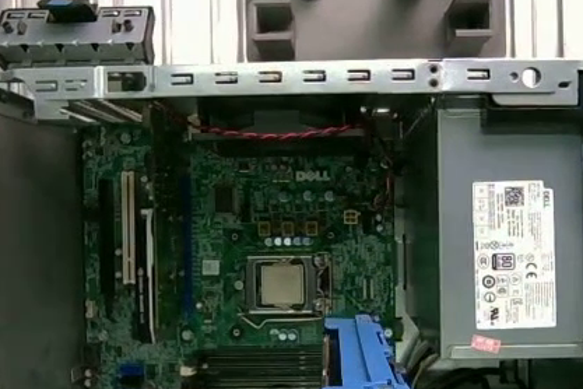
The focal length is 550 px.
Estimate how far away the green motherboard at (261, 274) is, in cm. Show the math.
Physical span ≈ 24.0 cm
Endpoints: (86, 279), (393, 271)
Apparent span = √((393 − 86)² + (279 − 271)²) = 307 px
Distance from the camera = focal length × physical span / apparent span = 550 × 24.0 / 307 = 43.0 cm
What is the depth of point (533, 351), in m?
0.290
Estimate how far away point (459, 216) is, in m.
0.290
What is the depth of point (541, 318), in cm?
29.0
